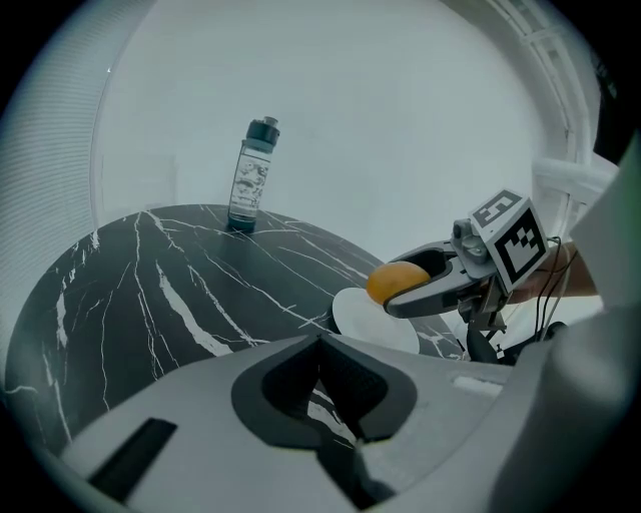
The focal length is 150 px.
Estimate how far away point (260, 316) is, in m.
0.16
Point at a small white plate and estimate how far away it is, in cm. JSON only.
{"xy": [361, 318], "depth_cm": 21.6}
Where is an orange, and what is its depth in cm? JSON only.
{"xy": [397, 279], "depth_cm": 16.6}
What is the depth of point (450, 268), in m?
0.14
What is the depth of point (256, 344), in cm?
13.1
